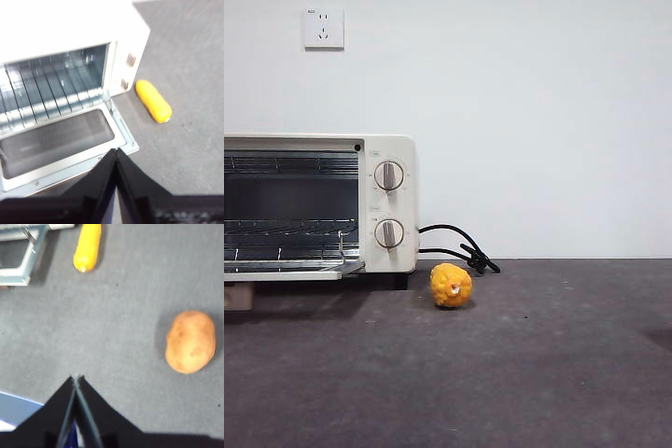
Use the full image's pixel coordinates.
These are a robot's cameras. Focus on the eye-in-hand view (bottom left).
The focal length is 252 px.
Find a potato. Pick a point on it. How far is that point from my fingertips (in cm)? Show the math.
Where the fingertips would meet: pixel (77, 382), depth ≈ 13.4 cm
Potato: pixel (191, 340), depth ≈ 34.2 cm
Forward = object depth - fingertip depth = 34.2 - 13.4 = 20.8 cm
Right of the fingertips ≈ 15.3 cm
Down from the fingertips ≈ -1.5 cm
Straight-line distance = √(forward² + right² + down²) = √(20.8² + 15.3² + (-1.5)²) = 25.9 cm
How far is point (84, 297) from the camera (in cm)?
51.3
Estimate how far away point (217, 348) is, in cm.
38.1
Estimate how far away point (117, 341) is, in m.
0.452
